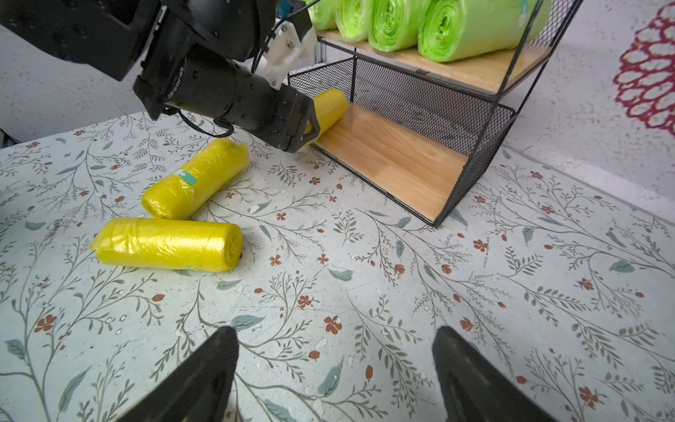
How much reach is still needed along the approach axis to get level with the yellow trash-bag roll at pixel (x=134, y=242)?

Around 13.0 cm

How far across, left or right, is the yellow trash-bag roll at pixel (x=134, y=242) from the jaws?

Left 20.0 cm

